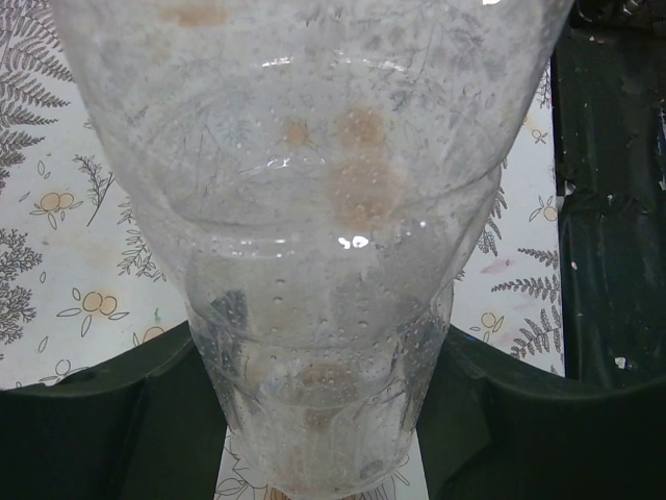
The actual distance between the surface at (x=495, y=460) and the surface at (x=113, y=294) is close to 18.4 cm.
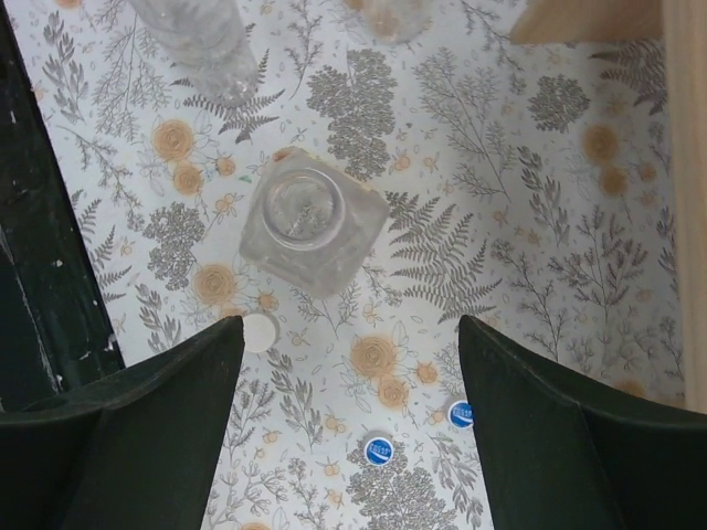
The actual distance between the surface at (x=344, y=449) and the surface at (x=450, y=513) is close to 12.7 cm.
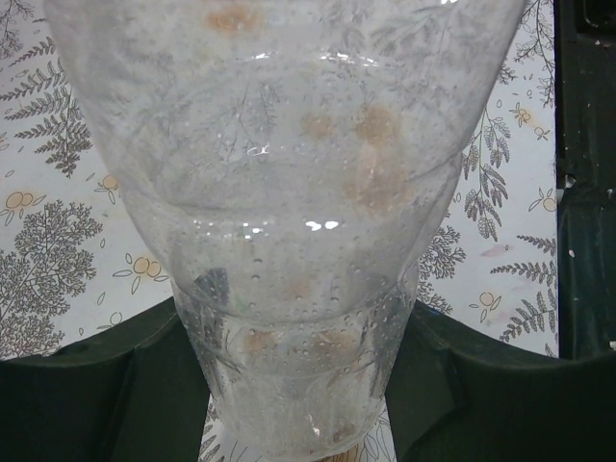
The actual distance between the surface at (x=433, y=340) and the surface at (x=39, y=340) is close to 21.0 cm.
